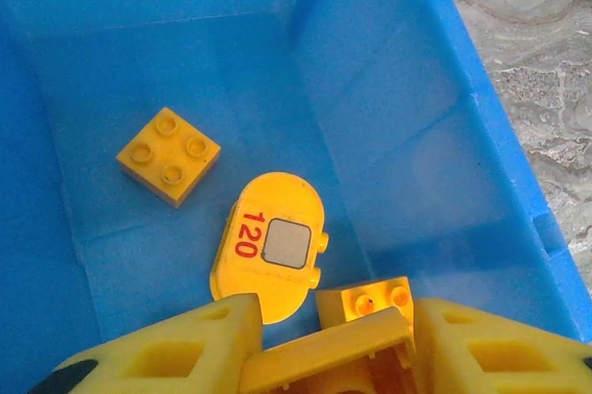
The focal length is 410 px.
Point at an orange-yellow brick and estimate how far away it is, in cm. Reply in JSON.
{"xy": [170, 154], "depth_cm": 17.9}
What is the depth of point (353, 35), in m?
0.174
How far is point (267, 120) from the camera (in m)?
0.219
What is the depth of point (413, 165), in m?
0.161
